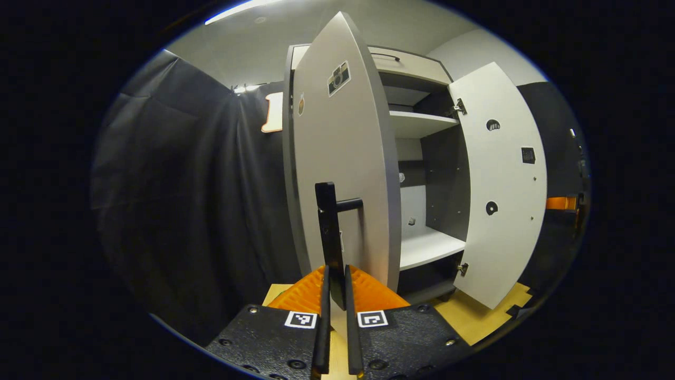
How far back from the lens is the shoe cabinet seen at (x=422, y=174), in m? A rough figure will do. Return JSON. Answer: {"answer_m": 0.64}
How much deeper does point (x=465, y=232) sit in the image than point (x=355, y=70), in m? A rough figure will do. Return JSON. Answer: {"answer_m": 0.28}
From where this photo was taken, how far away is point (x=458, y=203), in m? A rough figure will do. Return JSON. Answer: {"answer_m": 0.44}
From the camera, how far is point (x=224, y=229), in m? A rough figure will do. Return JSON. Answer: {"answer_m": 0.68}
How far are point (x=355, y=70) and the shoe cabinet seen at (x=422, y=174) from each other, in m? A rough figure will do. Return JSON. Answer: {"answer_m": 0.63}
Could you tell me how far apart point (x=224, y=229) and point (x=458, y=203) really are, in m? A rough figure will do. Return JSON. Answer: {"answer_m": 0.99}
